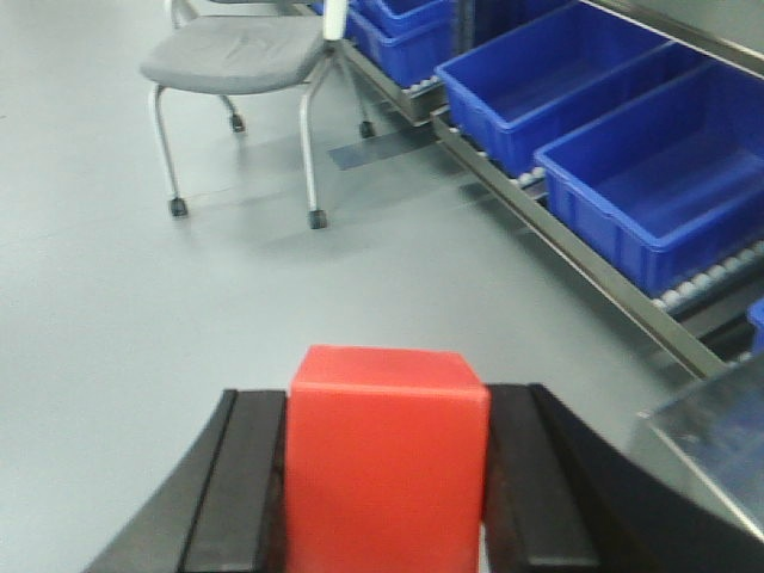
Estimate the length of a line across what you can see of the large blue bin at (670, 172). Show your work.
Physical span ~ 35.4 cm
Opposite edges: (633, 101), (716, 260)
Span in pixels = sqrt((716 - 633)**2 + (260 - 101)**2) = 179 px
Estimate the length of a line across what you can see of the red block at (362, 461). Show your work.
Physical span ~ 3.4 cm
Opposite edges: (285, 458), (482, 466)
Span in pixels = sqrt((482 - 285)**2 + (466 - 458)**2) = 197 px
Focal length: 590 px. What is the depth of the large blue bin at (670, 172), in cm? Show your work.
Depth = focal length * physical span / span in pixels = 590 * 35.4 / 179 = 116.7 cm
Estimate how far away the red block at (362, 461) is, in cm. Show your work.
Depth = focal length * physical span / span in pixels = 590 * 3.4 / 197 = 10.2 cm
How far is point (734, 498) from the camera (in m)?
0.317
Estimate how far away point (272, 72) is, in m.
1.420
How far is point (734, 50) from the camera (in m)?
0.734
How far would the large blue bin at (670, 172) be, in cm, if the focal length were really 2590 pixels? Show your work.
Depth = focal length * physical span / span in pixels = 2590 * 35.4 / 179 = 512.2 cm
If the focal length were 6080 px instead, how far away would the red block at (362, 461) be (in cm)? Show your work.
Depth = focal length * physical span / span in pixels = 6080 * 3.4 / 197 = 104.9 cm
